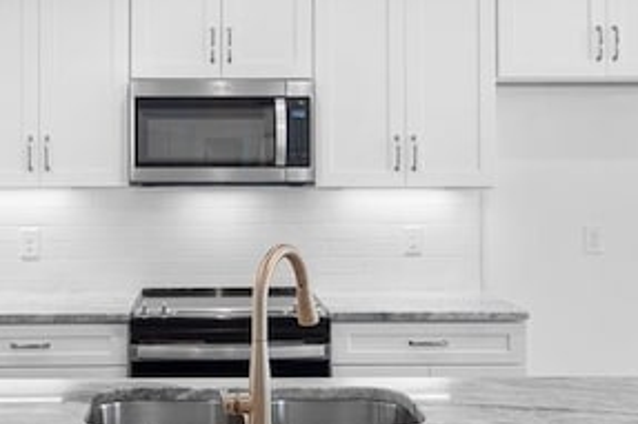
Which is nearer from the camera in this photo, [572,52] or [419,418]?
[419,418]

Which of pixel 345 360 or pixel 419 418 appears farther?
pixel 345 360

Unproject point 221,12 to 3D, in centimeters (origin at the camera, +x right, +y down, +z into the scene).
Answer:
(-38, -78, 379)

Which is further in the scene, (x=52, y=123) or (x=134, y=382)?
(x=52, y=123)

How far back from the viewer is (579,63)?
3.99 metres

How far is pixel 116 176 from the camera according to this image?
379cm

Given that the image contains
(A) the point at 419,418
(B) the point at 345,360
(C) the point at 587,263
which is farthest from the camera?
(C) the point at 587,263

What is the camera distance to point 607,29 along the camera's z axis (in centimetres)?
398

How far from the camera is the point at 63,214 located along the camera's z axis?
409 cm

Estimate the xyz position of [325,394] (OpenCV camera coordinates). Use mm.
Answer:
(12, 396, 2145)

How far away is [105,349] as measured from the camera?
355 centimetres

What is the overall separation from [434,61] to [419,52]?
70 mm

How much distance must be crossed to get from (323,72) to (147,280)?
116 cm

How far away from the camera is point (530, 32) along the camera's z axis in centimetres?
395

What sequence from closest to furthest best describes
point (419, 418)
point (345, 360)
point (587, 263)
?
point (419, 418), point (345, 360), point (587, 263)

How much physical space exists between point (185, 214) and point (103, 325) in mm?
754

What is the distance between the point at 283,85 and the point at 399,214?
2.69 ft

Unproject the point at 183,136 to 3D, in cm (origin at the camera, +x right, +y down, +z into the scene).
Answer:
(-52, -29, 374)

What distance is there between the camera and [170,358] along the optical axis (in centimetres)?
349

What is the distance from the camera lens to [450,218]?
14.0 feet

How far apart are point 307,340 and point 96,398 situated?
1.56m

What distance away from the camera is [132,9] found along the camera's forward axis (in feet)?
12.3

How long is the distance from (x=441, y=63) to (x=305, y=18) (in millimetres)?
562
